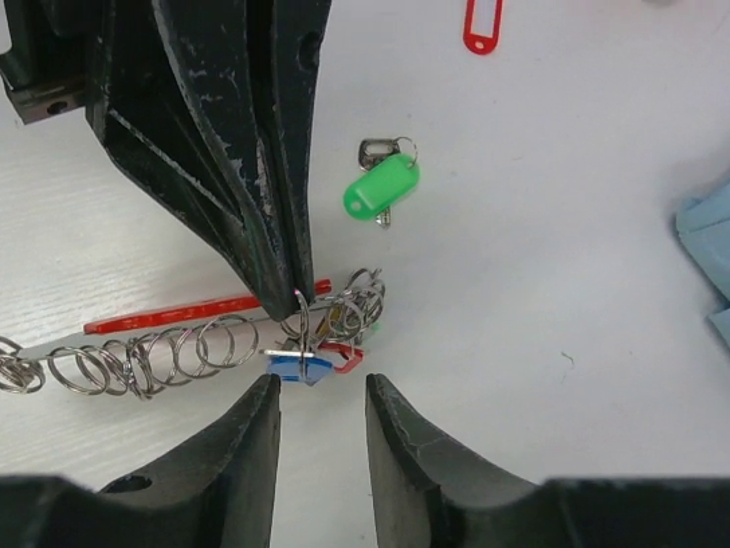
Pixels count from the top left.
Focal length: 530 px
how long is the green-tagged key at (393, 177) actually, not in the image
2 in

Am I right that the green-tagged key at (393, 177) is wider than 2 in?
no

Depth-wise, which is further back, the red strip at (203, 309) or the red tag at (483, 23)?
the red tag

